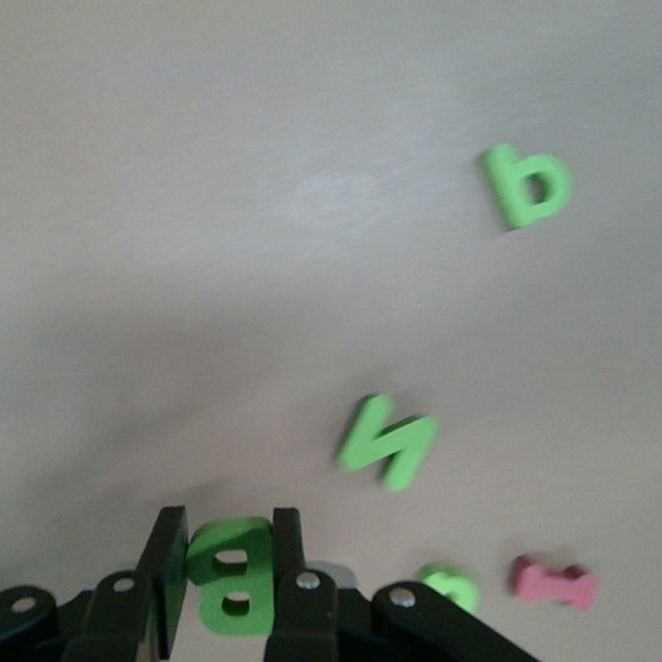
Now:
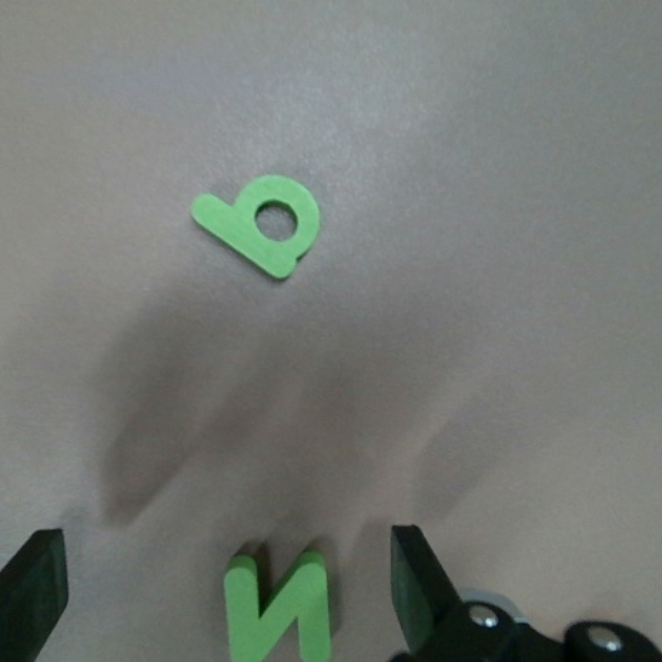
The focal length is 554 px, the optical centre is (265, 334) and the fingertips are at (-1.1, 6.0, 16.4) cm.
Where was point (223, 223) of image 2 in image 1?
[501, 172]
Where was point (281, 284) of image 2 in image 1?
[506, 232]
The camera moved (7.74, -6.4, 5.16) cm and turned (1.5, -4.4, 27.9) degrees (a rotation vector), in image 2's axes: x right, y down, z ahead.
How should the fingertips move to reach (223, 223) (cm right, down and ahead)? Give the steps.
Same point in image 1: (501, 172)
Lens distortion: small
Without the rotation = (501, 172) rotated by (-1.5, 4.4, -27.9) degrees = (445, 79)
Parallax in x = 445 − 223 = 222 px
Pixels from centre = 445 − 265 = 180 px
Depth = (focal length × move right − pixels from centre × move ahead) / parallax = (554 × 7.74 − 180 × 5.16) / 222 = (4287.96 − 928.8) / 222 = 3359.16 / 222 = 15.1 cm
Right of the camera = (x − centre x) × depth / focal length = (223 − 265) × 15.1 / 554 = -1.1 cm
Down from the camera = (y − centre y) × depth / focal length = (223 − 334) × 15.1 / 554 = -3.0 cm
Offset = (right, down, depth) − fingertips = (-1.1, -3.0, 15.1) − (-1.1, 6.0, 16.4) = (0.0, -9.0, -1.3) cm
Between the fingers? no
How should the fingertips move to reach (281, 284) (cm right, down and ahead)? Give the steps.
Same point in image 1: (506, 232)
Lens distortion: small
Without the rotation = (506, 232) rotated by (-1.5, 4.4, -27.9) degrees = (479, 130)
Parallax in x = 479 − 281 = 198 px
Pixels from centre = 479 − 265 = 214 px
Depth = (focal length × move right − pixels from centre × move ahead) / parallax = (554 × 7.74 − 214 × 5.16) / 198 = (4287.96 − 1104.24) / 198 = 3183.72 / 198 = 16.1 cm
Right of the camera = (x − centre x) × depth / focal length = (281 − 265) × 16.1 / 554 = 0.5 cm
Down from the camera = (y − centre y) × depth / focal length = (284 − 334) × 16.1 / 554 = -1.5 cm
Offset = (right, down, depth) − fingertips = (0.5, -1.5, 16.1) − (-1.1, 6.0, 16.4) = (1.6, -7.5, -0.3) cm
Between the fingers? no
